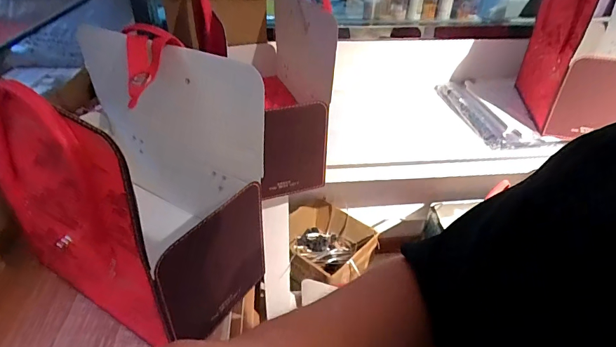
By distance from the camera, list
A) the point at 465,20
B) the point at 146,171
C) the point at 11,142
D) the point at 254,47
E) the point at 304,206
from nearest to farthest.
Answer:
the point at 11,142 < the point at 146,171 < the point at 254,47 < the point at 465,20 < the point at 304,206

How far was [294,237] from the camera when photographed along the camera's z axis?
62.32 inches

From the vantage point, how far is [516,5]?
1390 mm

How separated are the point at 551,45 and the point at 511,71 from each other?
1.252 ft

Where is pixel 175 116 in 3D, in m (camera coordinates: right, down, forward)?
(-0.205, -0.088, 0.601)

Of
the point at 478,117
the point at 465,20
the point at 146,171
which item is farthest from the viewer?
the point at 465,20

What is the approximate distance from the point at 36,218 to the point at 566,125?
45.74 inches

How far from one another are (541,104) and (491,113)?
13.0cm

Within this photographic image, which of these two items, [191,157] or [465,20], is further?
[465,20]

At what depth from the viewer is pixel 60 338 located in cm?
57.3

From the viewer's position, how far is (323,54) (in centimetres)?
99.3

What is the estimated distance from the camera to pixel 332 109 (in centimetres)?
147.8

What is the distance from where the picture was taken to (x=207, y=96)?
0.544m

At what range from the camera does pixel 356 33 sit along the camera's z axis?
1256 mm

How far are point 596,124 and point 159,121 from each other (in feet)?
3.439

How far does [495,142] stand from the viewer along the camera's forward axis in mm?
1054

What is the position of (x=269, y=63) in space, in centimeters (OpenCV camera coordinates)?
(-10.1, -29.0, 102.2)

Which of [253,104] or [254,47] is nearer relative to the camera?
[253,104]

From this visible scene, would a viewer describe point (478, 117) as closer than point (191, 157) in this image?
No

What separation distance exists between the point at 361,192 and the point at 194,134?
105.9 cm

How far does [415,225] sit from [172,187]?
4.336 feet

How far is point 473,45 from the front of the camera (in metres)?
1.296

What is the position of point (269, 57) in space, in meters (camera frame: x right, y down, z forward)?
(-0.099, -0.298, 1.000)
